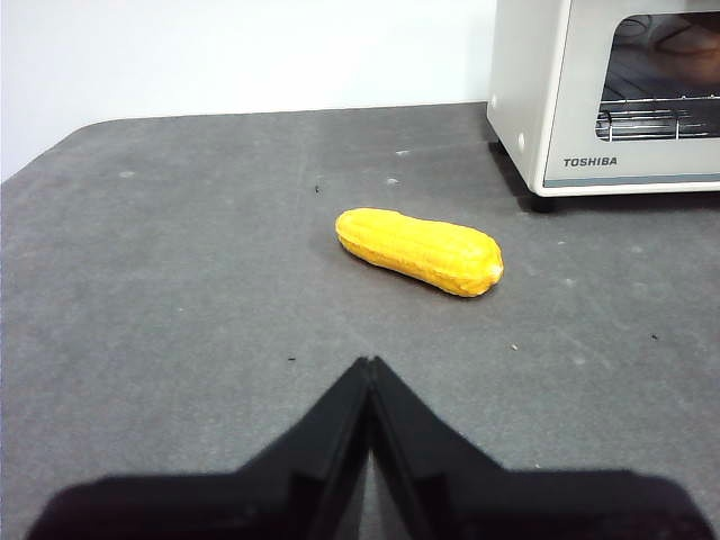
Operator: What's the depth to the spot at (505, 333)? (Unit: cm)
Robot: 31.8 cm
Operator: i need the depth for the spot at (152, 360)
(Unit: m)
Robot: 0.311 m
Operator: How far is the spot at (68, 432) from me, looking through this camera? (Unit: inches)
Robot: 10.5 in
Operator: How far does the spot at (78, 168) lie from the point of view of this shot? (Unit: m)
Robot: 0.587 m
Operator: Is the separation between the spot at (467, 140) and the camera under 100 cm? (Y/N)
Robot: Y
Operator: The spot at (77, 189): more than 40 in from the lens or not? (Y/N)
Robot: N
